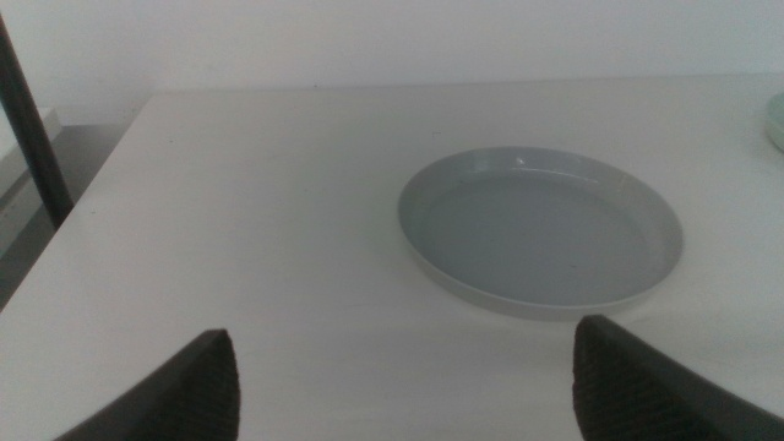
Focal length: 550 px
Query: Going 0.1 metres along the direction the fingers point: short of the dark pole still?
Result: yes
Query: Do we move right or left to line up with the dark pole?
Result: left
